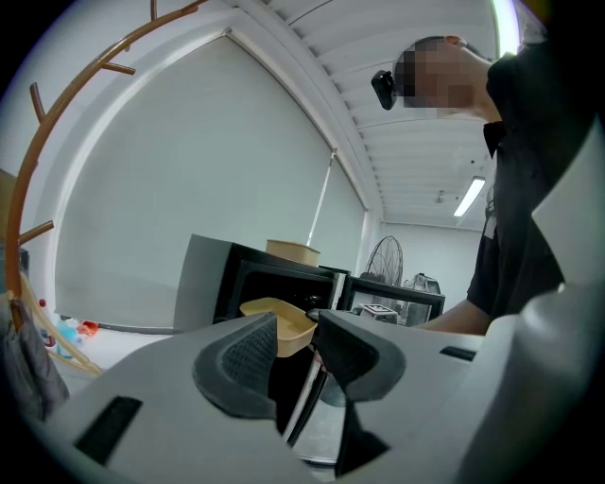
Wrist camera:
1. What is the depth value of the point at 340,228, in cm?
It's roughly 210.2 cm from the lens.
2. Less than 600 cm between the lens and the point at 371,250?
Yes
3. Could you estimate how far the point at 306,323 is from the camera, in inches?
It's about 11.1 in away.
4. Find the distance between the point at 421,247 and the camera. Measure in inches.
122.8 in from the camera.
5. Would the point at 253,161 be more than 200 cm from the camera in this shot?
No
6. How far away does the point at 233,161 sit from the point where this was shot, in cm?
Somewhere near 80.1 cm.
